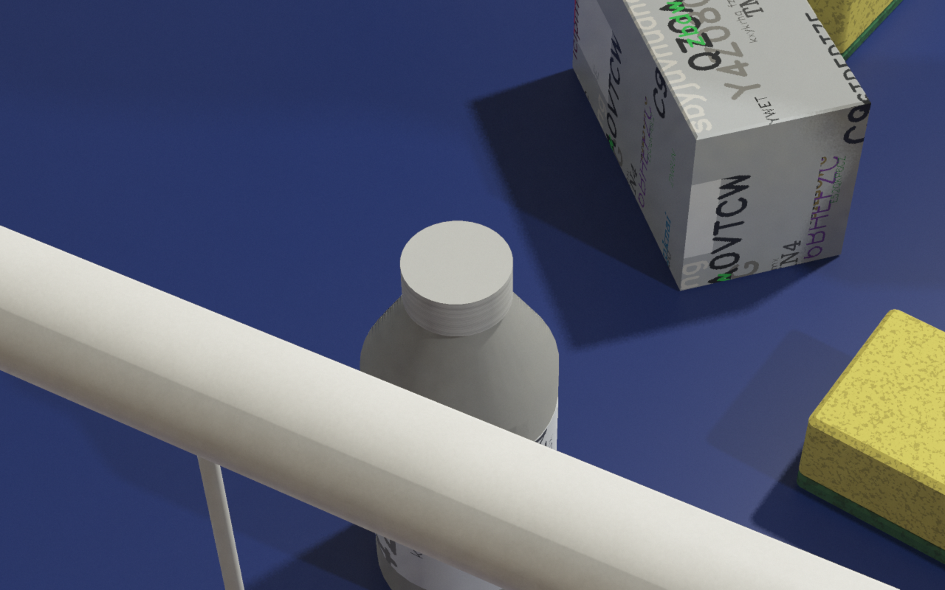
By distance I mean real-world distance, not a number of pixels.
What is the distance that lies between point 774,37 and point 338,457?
0.362 metres

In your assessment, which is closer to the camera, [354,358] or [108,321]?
[108,321]

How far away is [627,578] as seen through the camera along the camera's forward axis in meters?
0.304

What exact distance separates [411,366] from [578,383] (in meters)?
0.145

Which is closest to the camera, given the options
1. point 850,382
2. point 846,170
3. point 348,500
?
point 348,500

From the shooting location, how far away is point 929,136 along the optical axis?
2.349 ft

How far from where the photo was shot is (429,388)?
50.2 centimetres

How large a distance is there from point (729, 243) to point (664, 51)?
0.071 meters

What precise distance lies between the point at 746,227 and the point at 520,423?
17.2cm

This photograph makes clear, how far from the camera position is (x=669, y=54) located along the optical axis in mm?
635

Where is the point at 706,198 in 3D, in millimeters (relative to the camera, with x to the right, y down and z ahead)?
(80, -33, 631)

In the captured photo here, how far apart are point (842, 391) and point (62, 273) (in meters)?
0.313

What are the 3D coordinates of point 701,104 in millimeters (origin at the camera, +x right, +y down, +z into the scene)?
(76, -63, 618)

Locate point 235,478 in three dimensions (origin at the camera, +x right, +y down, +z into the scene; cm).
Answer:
(-7.8, 6.1, 61.3)

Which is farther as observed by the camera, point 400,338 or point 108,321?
point 400,338

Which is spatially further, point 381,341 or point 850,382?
point 850,382

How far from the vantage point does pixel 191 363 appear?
332mm

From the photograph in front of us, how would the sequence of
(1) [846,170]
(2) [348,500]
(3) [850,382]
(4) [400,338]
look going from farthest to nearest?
(1) [846,170], (3) [850,382], (4) [400,338], (2) [348,500]

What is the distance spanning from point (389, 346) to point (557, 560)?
0.206m

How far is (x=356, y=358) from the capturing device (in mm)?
647

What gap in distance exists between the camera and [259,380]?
328 millimetres

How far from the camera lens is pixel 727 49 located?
25.04 inches

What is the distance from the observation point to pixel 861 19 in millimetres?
735
